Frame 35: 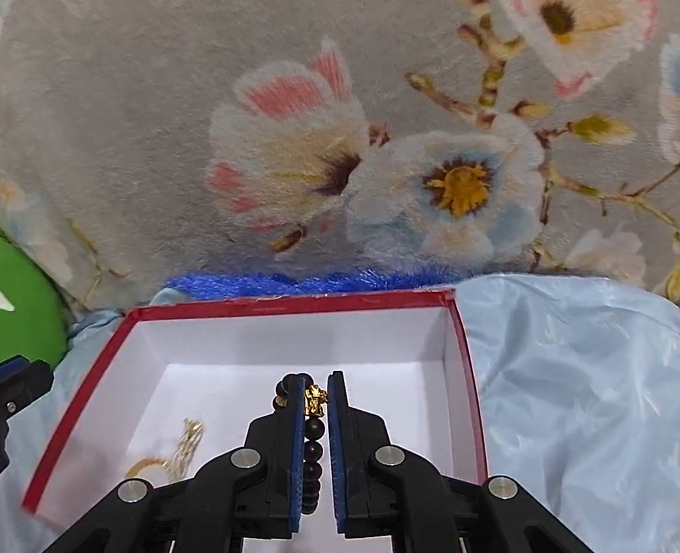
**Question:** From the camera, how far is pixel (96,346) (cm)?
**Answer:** 43.3 cm

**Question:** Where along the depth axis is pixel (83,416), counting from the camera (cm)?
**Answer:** 25.5 cm

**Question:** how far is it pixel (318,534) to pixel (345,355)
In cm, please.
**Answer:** 17.3 cm

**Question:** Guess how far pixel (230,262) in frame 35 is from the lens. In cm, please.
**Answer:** 44.5 cm

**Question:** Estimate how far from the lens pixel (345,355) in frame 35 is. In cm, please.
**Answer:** 35.2 cm

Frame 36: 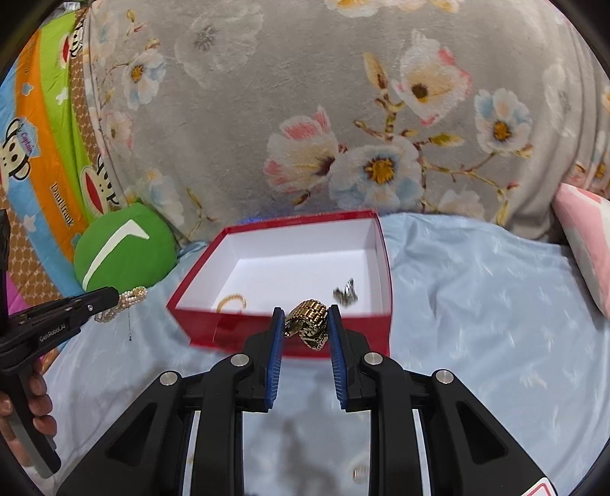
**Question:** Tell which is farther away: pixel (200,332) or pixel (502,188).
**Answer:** Pixel (502,188)

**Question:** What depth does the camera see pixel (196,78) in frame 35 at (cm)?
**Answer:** 28.2 cm

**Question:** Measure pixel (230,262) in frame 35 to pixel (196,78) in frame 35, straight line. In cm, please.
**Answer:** 23.2 cm

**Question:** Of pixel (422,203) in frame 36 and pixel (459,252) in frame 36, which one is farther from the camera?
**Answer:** Pixel (422,203) in frame 36

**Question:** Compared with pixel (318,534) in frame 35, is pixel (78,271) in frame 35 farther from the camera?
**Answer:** Yes

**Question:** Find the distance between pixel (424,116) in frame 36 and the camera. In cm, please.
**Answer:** 36.8 cm

